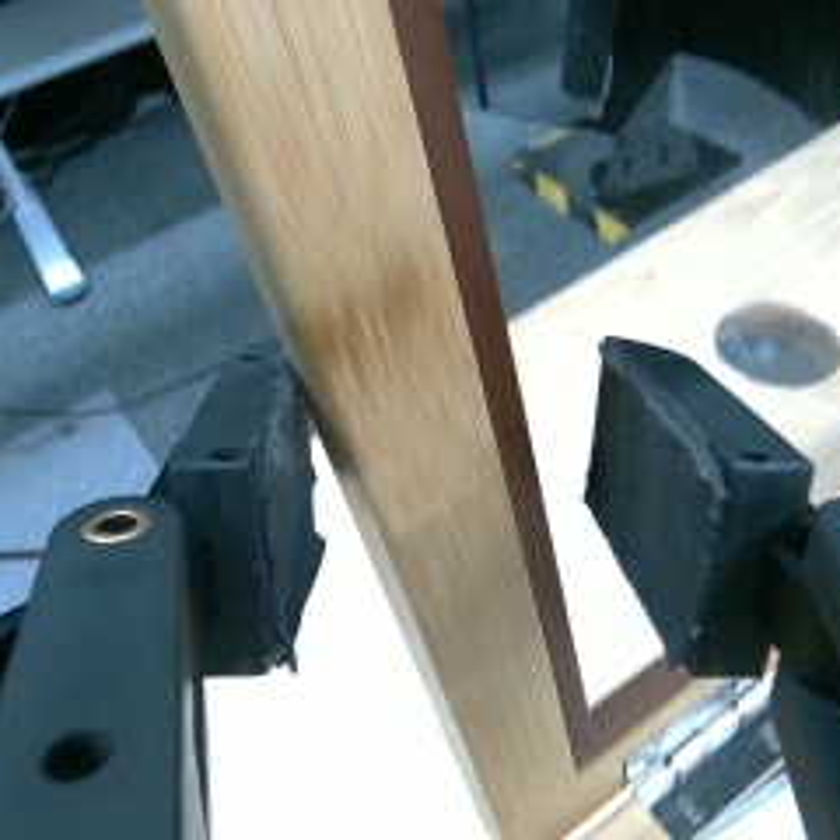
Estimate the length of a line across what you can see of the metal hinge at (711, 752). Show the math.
Actual size ≈ 1.8 cm
Opposite edges: (684, 718), (743, 792)
Size in pixels = sqrt((743 - 684)^2 + (792 - 718)^2) = 95 px
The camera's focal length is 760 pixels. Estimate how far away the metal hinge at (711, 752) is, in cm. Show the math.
Depth = focal length * actual size / size in pixels = 760 * 1.8 / 95 = 14.4 cm
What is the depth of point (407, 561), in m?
0.094
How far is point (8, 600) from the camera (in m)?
1.054
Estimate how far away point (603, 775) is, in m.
0.144
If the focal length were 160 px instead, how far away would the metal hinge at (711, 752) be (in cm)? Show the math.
Depth = focal length * actual size / size in pixels = 160 * 1.8 / 95 = 3.0 cm
